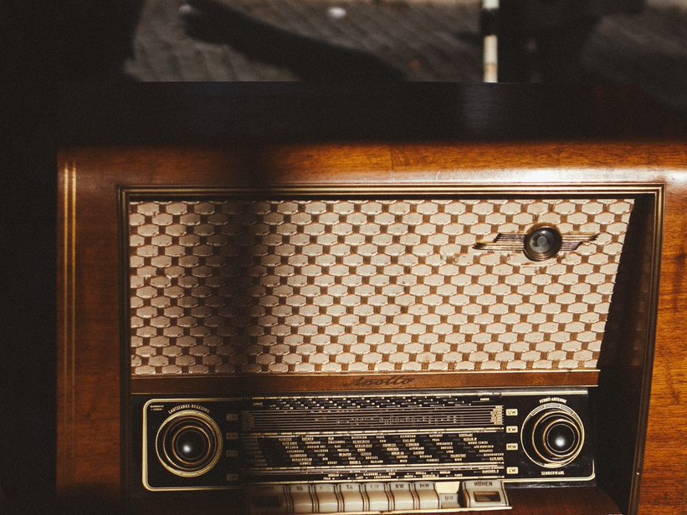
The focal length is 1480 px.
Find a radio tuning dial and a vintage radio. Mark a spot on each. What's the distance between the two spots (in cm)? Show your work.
Radio tuning dial: at (188, 444), depth ≈ 125.5 cm
Vintage radio: at (388, 311), depth ≈ 124.0 cm
Offset in the image plane ≈ 20.2 cm
Depth offset = 125.5 - 124.0 = 1.5 cm
Straight-line distance = sqrt(offset in the image plane^2 + depth offset^2) = sqrt(20.2^2 + 1.5^2) = 20.3 cm
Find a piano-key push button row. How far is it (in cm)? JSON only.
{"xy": [374, 497], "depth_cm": 125.3}
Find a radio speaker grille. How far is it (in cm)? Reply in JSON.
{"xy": [368, 286], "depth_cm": 122.8}
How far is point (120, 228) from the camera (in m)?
1.174
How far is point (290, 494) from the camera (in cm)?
125.5
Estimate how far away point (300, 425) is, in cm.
126.4
